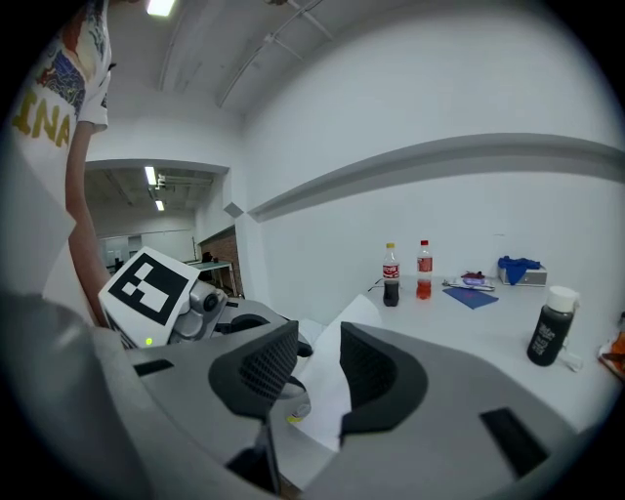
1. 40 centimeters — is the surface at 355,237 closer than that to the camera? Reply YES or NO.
NO
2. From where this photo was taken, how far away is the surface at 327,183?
Approximately 118 centimeters.
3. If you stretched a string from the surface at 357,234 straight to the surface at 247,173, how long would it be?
Looks like 168 centimeters.
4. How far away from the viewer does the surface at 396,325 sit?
That's 40 centimeters.
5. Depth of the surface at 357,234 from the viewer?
About 106 centimeters from the camera.
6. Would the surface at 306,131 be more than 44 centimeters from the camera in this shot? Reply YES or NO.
YES
